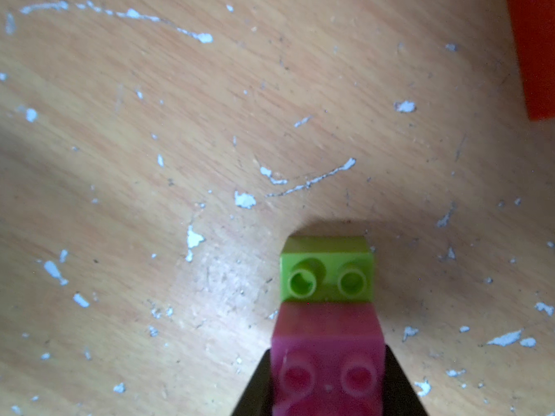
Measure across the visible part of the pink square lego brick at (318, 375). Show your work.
Real size ~ 3.0 cm
Opposite edges: (271, 375), (383, 375)
Size in the image = 383 - 271 = 112 px
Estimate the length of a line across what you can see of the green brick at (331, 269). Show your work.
Real size ~ 3.1 cm
Opposite edges: (280, 269), (373, 269)
Size in the image = 373 - 280 = 93 px
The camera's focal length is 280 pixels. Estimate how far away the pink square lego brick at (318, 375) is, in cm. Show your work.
Depth = focal length * real size / size in the image = 280 * 3.0 / 112 = 7.5 cm
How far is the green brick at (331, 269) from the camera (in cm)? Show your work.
Depth = focal length * real size / size in the image = 280 * 3.1 / 93 = 9.3 cm
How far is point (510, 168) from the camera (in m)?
0.108
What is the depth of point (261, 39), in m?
0.100
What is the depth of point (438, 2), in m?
0.099
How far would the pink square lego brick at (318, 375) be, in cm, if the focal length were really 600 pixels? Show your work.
Depth = focal length * real size / size in the image = 600 * 3.0 / 112 = 16.1 cm
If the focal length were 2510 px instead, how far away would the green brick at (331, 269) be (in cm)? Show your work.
Depth = focal length * real size / size in the image = 2510 * 3.1 / 93 = 83.7 cm
